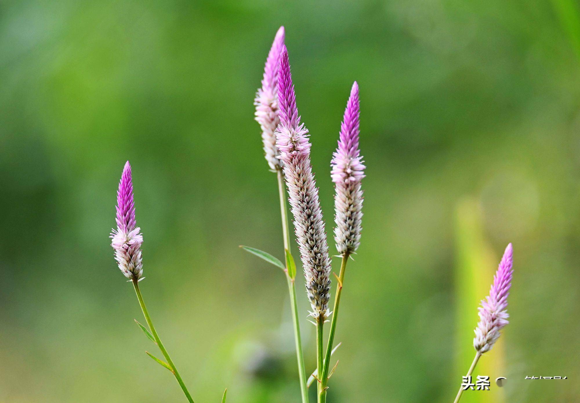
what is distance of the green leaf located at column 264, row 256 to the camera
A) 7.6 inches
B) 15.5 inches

B) 15.5 inches

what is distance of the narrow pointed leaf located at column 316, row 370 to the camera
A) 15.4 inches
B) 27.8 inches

A) 15.4 inches

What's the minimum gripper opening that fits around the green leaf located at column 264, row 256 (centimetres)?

0.3 centimetres

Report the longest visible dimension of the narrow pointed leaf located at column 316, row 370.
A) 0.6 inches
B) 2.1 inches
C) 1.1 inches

C) 1.1 inches

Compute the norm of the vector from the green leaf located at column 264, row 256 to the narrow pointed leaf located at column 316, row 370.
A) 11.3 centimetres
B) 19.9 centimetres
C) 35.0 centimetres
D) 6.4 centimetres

D) 6.4 centimetres

